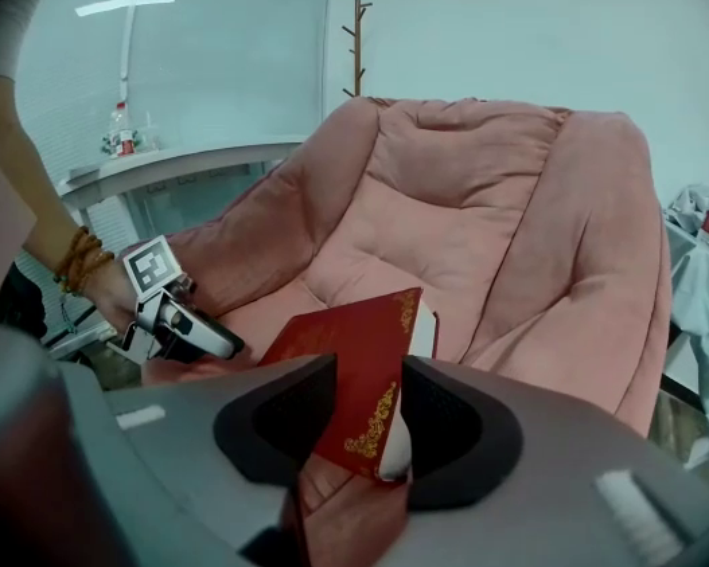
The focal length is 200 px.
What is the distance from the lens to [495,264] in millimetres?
241

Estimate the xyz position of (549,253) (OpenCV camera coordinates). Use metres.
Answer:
(0.195, -0.026, 0.151)

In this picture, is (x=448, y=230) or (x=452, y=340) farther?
(x=448, y=230)

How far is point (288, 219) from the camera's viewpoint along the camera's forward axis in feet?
1.357

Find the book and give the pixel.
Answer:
(355, 372)

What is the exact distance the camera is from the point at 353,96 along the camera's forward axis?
905mm

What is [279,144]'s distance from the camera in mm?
512

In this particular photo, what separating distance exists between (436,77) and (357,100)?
0.761 meters

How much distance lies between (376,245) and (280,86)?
1187 mm

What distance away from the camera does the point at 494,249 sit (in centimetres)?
24.4

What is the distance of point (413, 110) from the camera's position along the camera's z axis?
304mm

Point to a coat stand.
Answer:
(357, 49)

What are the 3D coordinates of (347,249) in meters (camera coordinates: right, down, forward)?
(-0.014, -0.070, 0.413)

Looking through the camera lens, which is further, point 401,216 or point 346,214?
point 346,214

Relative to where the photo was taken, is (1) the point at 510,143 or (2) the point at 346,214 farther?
(2) the point at 346,214

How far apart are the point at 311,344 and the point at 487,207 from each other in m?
0.322

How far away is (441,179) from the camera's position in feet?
0.992

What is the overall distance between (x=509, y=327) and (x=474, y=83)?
1.101m

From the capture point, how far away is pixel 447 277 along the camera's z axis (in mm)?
283
